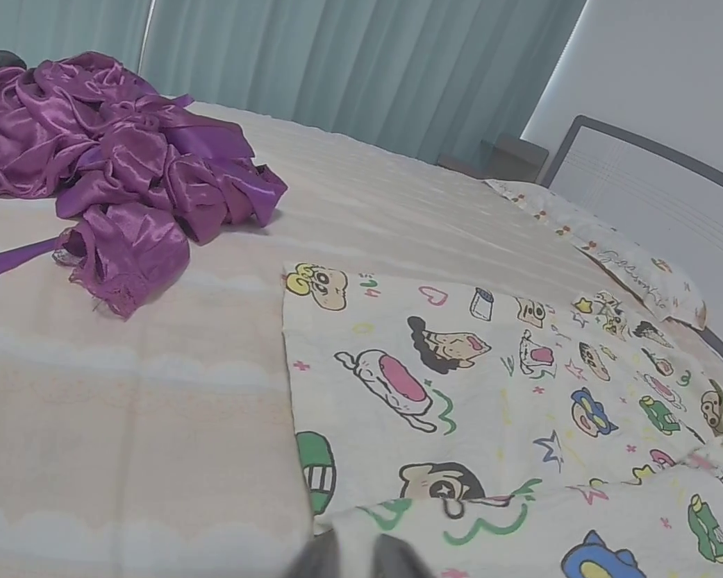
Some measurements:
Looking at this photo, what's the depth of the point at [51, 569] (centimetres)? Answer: Roughly 5.9 centimetres.
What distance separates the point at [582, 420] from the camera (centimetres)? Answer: Roughly 20.3 centimetres.
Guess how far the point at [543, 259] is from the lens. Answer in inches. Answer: Roughly 23.5 inches.
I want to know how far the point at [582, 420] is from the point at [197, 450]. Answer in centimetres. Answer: Roughly 22.6 centimetres.
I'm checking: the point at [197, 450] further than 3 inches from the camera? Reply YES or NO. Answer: YES.
